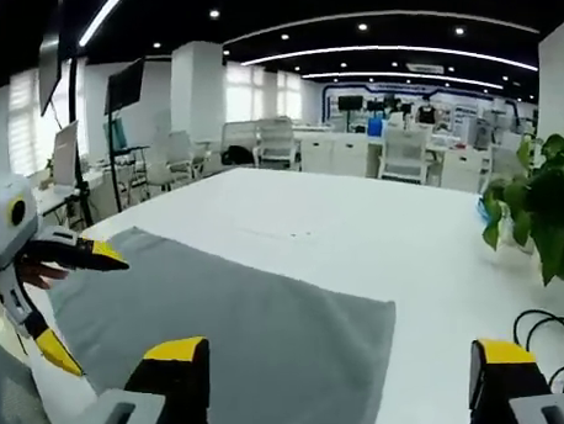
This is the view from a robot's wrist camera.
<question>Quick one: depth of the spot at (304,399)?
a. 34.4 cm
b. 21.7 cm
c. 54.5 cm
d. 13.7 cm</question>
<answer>b</answer>
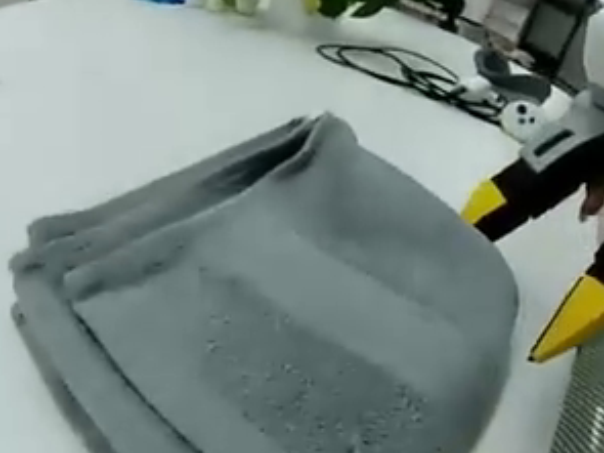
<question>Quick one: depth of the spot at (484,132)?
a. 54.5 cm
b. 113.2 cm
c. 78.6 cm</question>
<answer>a</answer>
